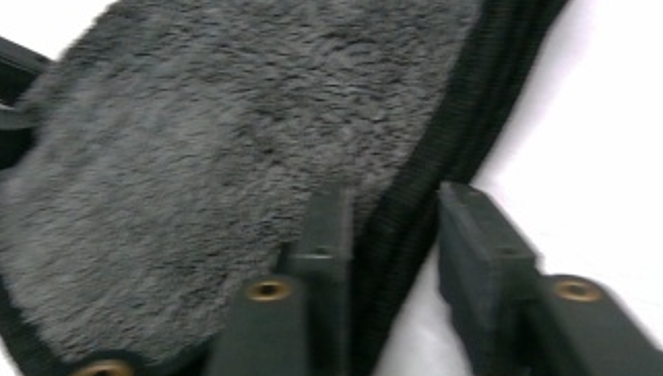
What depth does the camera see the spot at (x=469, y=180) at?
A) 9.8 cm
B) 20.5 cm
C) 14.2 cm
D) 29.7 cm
A
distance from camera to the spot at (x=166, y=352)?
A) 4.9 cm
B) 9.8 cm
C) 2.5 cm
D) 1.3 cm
B
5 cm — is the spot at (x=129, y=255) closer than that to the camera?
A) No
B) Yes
A
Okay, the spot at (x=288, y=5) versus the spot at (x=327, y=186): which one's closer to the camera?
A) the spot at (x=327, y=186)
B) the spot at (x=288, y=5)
A
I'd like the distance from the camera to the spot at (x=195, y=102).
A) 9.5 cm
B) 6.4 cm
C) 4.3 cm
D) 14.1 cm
D
